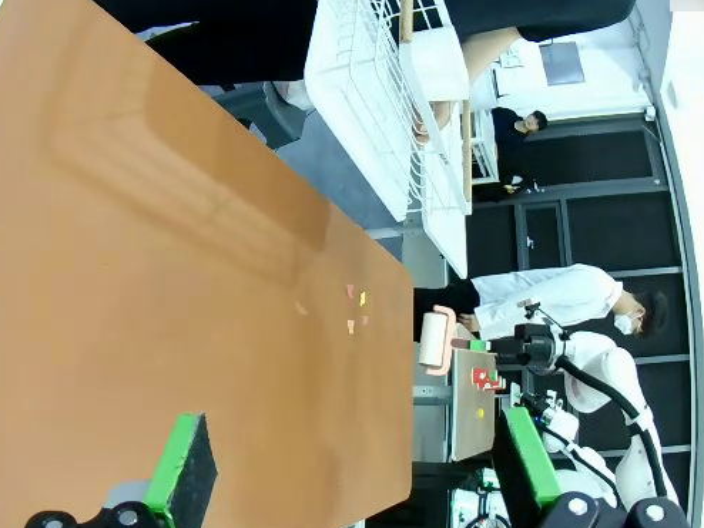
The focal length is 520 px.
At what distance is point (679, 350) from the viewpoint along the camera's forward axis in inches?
118.09

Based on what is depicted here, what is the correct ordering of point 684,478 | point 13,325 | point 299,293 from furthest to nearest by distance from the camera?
1. point 684,478
2. point 299,293
3. point 13,325

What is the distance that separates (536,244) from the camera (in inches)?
143.47

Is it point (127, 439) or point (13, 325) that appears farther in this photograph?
point (127, 439)

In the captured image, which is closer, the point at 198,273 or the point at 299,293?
the point at 198,273

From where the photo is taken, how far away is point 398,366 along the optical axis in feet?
3.875

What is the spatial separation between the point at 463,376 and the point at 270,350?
5.000 ft

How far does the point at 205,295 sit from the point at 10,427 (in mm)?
282

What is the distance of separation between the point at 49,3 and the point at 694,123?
406.6 cm

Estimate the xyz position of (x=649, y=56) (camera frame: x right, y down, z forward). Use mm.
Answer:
(2237, -1585, 3234)

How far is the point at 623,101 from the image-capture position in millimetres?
3444

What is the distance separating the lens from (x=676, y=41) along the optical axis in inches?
106.73

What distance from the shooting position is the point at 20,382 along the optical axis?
13.18 inches

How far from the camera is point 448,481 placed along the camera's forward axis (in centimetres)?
174.6

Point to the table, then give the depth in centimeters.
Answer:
(107, 289), 43.3 centimeters

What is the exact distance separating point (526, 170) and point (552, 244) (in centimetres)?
62.0

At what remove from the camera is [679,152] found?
3.163m

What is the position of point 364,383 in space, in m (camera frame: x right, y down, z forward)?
(0.024, 0.231, 0.981)
